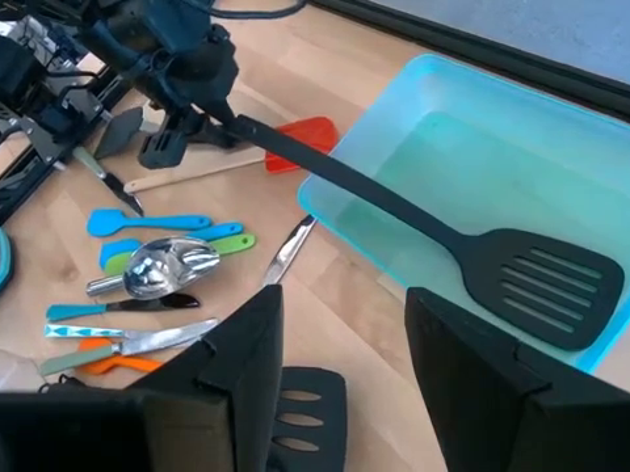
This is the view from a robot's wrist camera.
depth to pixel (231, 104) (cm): 57.1
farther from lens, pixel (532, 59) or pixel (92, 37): pixel (532, 59)
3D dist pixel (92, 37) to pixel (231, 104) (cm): 23.5
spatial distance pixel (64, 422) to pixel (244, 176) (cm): 48.1
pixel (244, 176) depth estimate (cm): 50.3
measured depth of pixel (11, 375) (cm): 51.8
